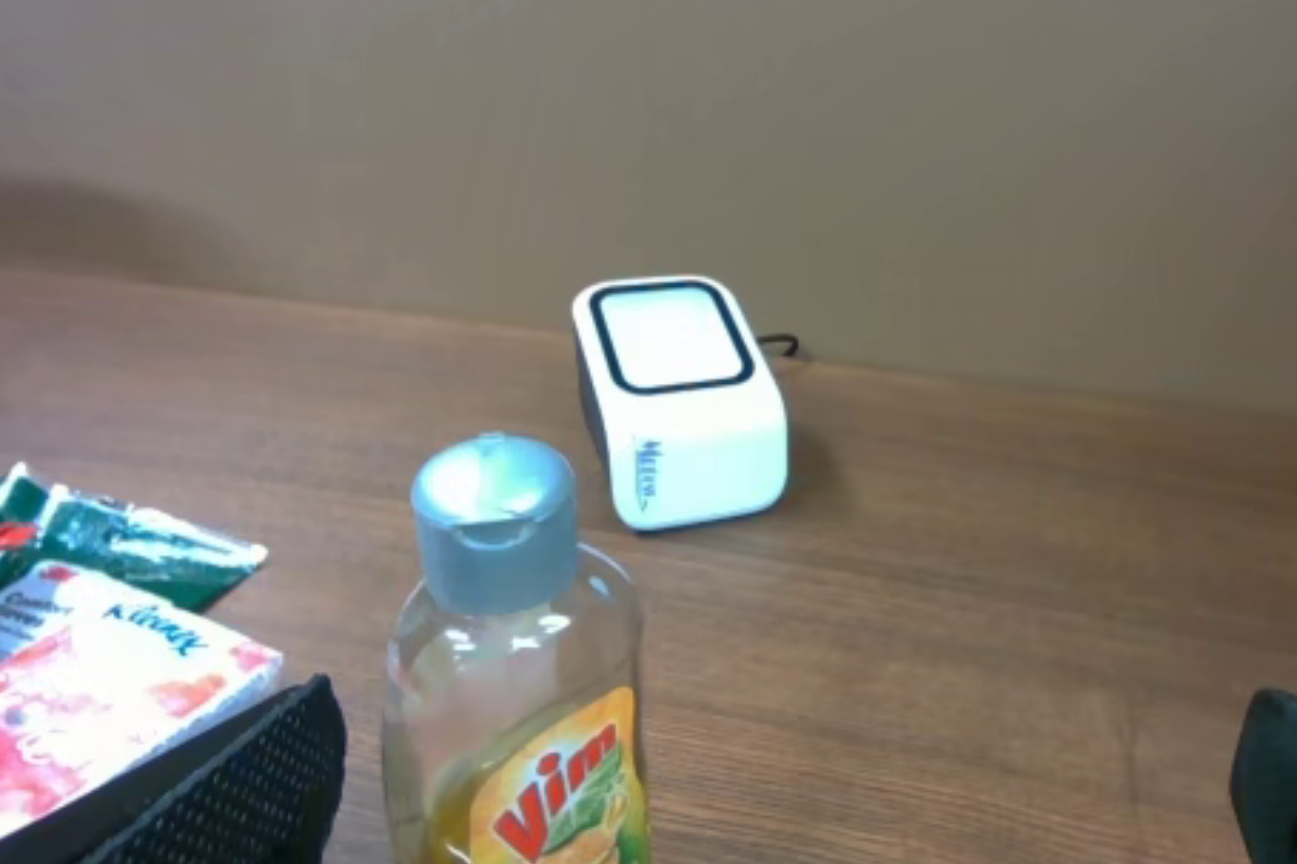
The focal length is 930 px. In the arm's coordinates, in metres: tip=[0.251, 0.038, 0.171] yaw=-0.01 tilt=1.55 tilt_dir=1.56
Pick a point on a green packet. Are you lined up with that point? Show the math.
Green packet: at (175, 557)
Going straight down, the gripper lands: below the image
Error right in the image ≈ -0.263 m
Error up in the image ≈ 0.259 m
Image right, in the arm's axes = (cos(yaw), sin(yaw)) = (cos(-0.01), sin(-0.01)) = (1.000, -0.010)
Image up, in the arm's axes = (-sin(yaw), cos(yaw)) = (0.010, 1.000)
Move = error right · image right + error up · image up = -0.263 · (1.000, -0.010) + 0.259 · (0.010, 1.000) = (-0.260, 0.262) m
Target = tip + move = (0.251, 0.038) + (-0.260, 0.262) = (-0.009, 0.300) m
Distance to move = √((-0.260)² + 0.262²) = 0.369 m
Lined up (within 0.02 m)? 0.369 ≥ 0.02, so no
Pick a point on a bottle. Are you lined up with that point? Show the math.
Bottle: at (508, 725)
Going straight down, the gripper lands: below the image
Error right in the image ≈ -0.054 m
Error up in the image ≈ 0.068 m
Image right, in the arm's axes = (cos(yaw), sin(yaw)) = (cos(-0.01), sin(-0.01)) = (1.000, -0.010)
Image up, in the arm's axes = (-sin(yaw), cos(yaw)) = (0.010, 1.000)
Move = error right · image right + error up · image up = -0.054 · (1.000, -0.010) + 0.068 · (0.010, 1.000) = (-0.053, 0.069) m
Target = tip + move = (0.251, 0.038) + (-0.053, 0.069) = (0.198, 0.107) m
Distance to move = √((-0.053)² + 0.069²) = 0.087 m
Lined up (within 0.02 m)? 0.087 ≥ 0.02, so no
